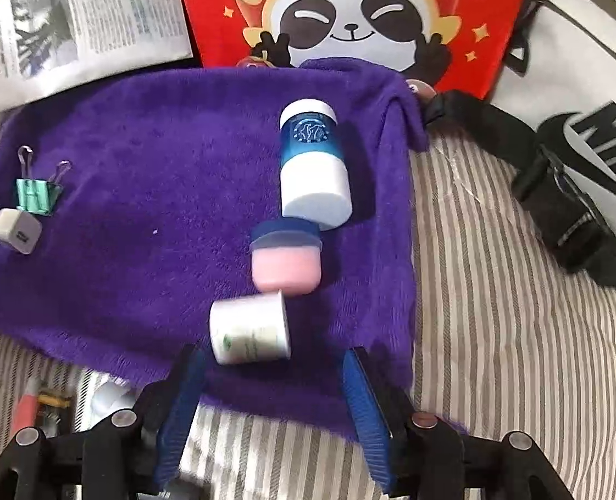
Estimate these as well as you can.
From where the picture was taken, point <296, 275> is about 6 inches away.
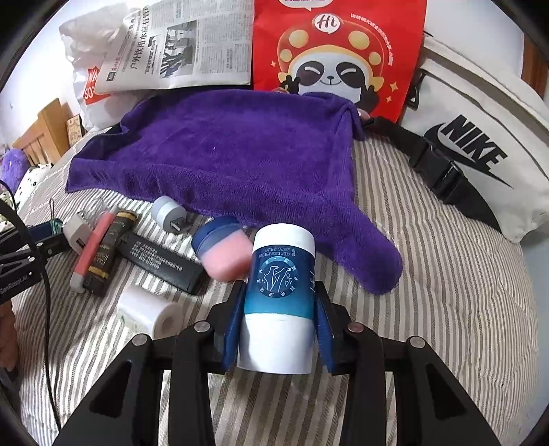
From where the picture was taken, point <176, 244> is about 6 inches away.
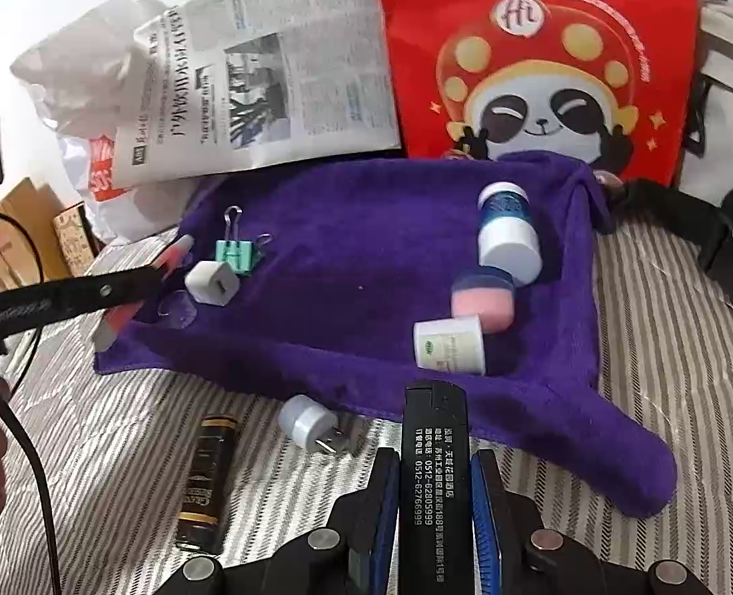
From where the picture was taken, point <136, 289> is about 8 inches away.
